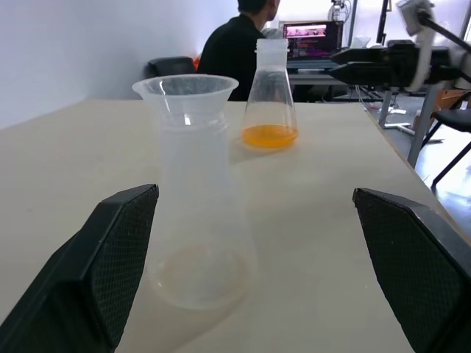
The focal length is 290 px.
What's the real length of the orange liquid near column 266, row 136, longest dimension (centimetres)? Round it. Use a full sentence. The longest visible dimension of the orange liquid near column 266, row 136 is 9 cm.
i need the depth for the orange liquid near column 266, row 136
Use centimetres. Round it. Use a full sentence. Measured from the camera, the orange liquid near column 266, row 136 is 44 cm away.
